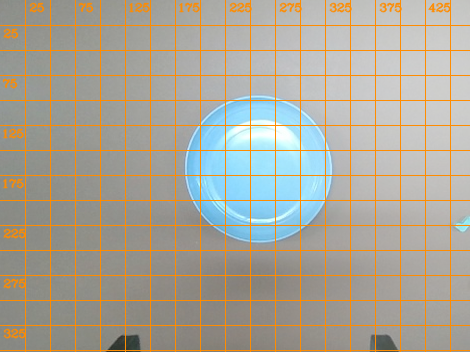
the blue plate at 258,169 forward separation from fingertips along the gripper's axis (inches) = 15
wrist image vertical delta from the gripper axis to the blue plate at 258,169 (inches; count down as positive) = -3
